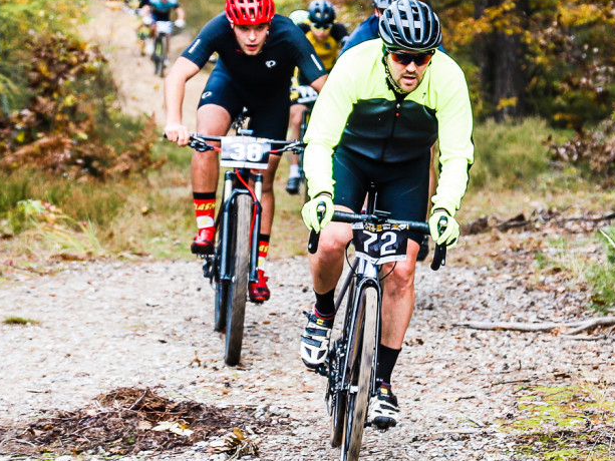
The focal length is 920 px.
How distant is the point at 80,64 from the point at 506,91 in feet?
24.7

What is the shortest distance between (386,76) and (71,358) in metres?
2.99

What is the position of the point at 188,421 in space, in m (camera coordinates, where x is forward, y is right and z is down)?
(4.86, -0.62, 0.99)

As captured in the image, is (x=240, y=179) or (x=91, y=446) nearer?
(x=91, y=446)

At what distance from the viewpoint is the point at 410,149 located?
15.2 feet

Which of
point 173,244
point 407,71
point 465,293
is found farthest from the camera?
point 173,244

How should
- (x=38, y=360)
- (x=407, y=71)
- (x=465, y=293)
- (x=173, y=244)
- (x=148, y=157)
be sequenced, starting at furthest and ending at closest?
(x=148, y=157) → (x=173, y=244) → (x=465, y=293) → (x=38, y=360) → (x=407, y=71)

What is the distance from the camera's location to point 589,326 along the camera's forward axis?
6472 mm

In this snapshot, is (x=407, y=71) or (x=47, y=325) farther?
(x=47, y=325)

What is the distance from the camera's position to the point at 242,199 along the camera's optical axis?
590 centimetres

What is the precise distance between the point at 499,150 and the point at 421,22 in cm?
1012

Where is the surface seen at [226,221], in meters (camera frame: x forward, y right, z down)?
(6.15, -0.54, -0.06)

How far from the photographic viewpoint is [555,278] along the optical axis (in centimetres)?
802

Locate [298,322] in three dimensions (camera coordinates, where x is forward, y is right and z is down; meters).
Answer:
(7.19, -0.07, 0.71)

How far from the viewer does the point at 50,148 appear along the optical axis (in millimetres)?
12107

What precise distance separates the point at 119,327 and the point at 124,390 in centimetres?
179

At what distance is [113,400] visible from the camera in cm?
512

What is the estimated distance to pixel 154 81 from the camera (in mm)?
22528

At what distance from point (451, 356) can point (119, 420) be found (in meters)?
2.42

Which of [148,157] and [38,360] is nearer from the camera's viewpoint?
[38,360]

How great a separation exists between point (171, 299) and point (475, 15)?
10.5 meters

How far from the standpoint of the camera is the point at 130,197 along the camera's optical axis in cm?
1147

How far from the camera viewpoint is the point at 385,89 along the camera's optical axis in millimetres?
4431
